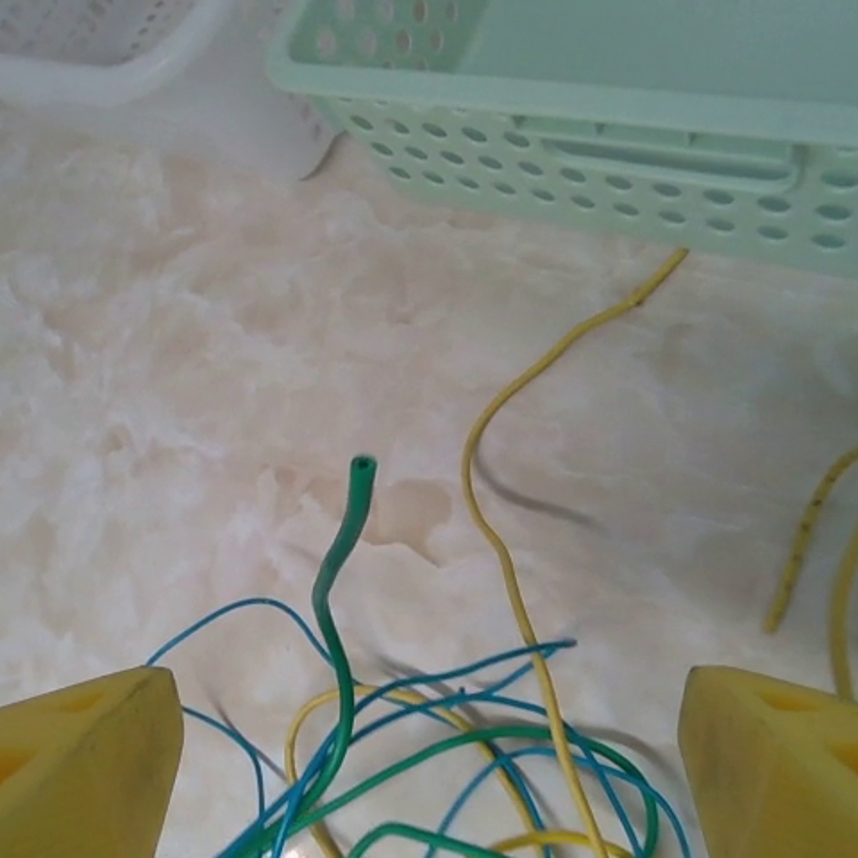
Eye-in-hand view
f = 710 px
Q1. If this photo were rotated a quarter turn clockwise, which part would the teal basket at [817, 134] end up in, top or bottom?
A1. Bottom

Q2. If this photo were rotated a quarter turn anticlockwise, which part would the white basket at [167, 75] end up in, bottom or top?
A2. Bottom

